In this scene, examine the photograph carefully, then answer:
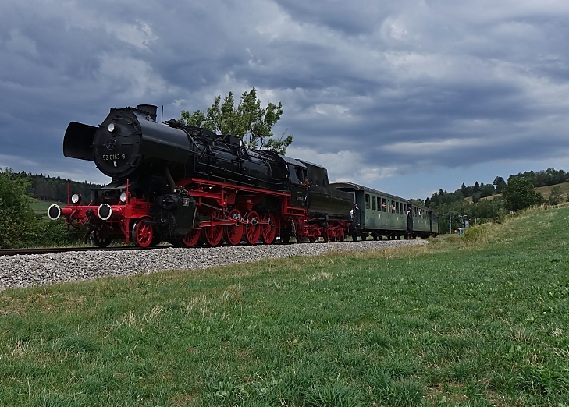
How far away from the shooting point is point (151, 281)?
1100 centimetres

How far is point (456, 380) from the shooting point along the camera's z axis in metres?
4.00

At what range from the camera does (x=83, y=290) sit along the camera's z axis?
9599 millimetres

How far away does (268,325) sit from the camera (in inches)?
241

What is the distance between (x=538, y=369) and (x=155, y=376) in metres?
3.43

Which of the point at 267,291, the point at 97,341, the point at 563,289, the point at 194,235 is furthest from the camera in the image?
the point at 194,235

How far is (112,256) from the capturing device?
1346 cm

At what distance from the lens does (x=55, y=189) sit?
100 ft

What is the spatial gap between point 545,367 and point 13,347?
5.54 meters

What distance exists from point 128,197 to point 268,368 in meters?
13.6

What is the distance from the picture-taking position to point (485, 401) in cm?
344

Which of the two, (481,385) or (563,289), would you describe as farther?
(563,289)

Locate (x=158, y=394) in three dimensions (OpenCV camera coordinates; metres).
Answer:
(-1.05, 1.61, 3.94)

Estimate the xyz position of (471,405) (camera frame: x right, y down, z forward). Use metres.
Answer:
(1.41, 1.52, 3.40)

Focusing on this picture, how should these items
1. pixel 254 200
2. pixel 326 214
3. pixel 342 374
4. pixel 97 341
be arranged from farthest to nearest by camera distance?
pixel 326 214 → pixel 254 200 → pixel 97 341 → pixel 342 374

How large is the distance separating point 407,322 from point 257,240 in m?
18.0

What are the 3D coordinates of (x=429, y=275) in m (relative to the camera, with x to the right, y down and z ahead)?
(3.32, 1.65, 10.26)

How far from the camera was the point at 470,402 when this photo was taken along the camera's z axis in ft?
11.3

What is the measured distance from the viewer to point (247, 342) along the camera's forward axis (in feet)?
17.5

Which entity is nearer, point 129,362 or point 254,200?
point 129,362

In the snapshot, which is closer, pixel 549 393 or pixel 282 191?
pixel 549 393

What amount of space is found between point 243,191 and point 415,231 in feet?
96.6

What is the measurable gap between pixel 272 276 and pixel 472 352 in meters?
7.40
